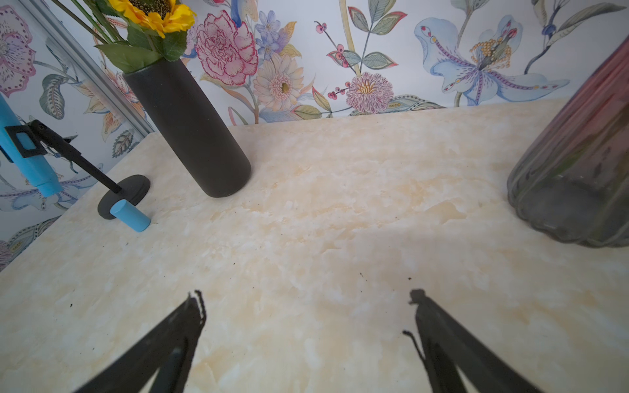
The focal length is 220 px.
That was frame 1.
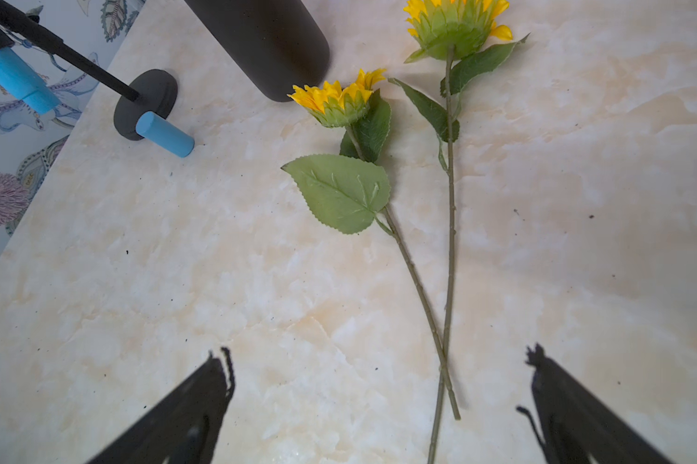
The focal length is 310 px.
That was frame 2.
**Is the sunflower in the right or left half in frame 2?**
right

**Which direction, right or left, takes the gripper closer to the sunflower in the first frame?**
left

